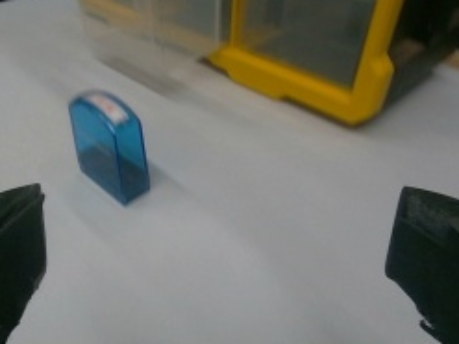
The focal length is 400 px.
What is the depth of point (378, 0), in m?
0.240
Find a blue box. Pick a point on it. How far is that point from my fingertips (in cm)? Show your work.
Where the fingertips would meet: pixel (206, 213), depth ≈ 11.2 cm
Blue box: pixel (106, 122), depth ≈ 21.8 cm
Ahead = object depth − fingertip depth = 21.8 − 11.2 = 10.6 cm
Right of the fingertips ≈ -4.6 cm
Down from the fingertips ≈ -4.1 cm
Total distance = √(ahead² + right² + down²) = √(10.6² + (-4.6)² + (-4.1)²) = 12.3 cm
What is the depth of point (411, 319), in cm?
18.7
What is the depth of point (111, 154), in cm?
22.7
